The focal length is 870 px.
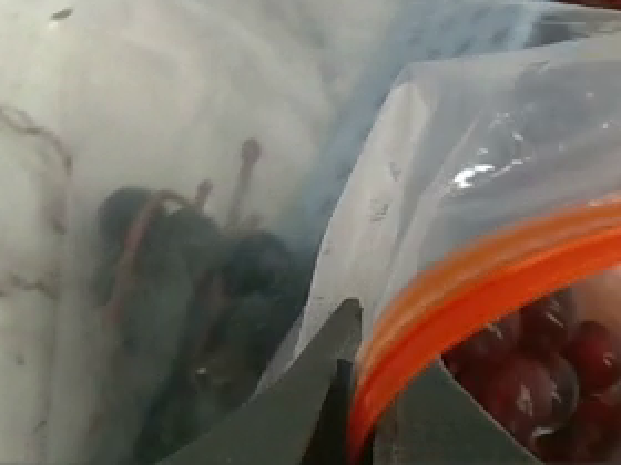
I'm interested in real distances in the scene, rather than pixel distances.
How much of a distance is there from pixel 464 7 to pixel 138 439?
0.535 ft

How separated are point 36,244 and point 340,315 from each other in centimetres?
13.1

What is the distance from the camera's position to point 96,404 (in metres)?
0.25

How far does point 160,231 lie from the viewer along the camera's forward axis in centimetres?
26.0

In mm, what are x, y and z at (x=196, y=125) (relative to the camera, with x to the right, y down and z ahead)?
(-34, -33, 272)

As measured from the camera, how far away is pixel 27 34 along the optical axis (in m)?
0.24

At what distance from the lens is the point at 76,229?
0.25 meters

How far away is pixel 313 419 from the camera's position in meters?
0.09

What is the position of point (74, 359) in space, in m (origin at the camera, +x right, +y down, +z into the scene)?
(-0.063, 0.034, 0.244)

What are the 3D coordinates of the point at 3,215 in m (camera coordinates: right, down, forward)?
(-0.079, -0.004, 0.235)

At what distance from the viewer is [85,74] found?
251mm

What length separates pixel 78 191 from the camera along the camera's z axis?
248mm

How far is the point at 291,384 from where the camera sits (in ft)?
0.34

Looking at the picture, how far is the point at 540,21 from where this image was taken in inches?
9.49
